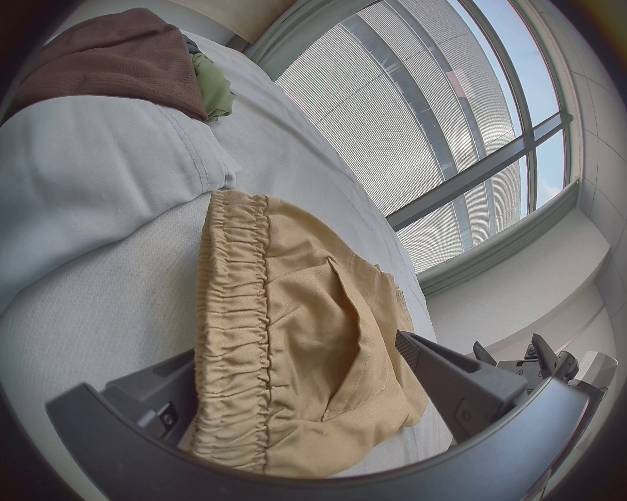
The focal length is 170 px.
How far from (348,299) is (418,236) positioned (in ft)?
5.65

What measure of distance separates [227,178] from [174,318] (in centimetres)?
12.1

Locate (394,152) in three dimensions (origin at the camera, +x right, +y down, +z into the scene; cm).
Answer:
(56.7, -69.0, 101.5)

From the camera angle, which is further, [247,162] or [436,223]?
[436,223]

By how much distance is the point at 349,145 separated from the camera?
1003 mm

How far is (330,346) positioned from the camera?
9.2cm

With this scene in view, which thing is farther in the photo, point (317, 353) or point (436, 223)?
point (436, 223)

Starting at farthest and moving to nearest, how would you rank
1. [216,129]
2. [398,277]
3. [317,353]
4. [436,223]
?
1. [436,223]
2. [398,277]
3. [216,129]
4. [317,353]

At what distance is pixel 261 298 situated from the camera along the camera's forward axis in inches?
3.05

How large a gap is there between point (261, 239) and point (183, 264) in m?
0.05

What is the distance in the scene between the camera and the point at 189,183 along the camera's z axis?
96 millimetres

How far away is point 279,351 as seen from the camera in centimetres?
7.2

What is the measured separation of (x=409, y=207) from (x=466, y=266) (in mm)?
933

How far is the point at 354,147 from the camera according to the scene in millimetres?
1015

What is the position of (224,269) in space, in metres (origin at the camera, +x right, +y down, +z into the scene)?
(-0.039, 0.008, 0.070)

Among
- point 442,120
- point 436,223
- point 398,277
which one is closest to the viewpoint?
point 398,277

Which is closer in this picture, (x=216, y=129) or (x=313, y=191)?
(x=216, y=129)

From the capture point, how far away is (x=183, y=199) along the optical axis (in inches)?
3.75

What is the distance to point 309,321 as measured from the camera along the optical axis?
91mm

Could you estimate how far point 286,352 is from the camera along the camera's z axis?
0.08m

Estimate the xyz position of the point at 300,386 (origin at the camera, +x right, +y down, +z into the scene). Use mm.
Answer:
(-7, 72, 76)

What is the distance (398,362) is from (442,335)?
1.77 metres

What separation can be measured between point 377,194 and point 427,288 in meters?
1.19
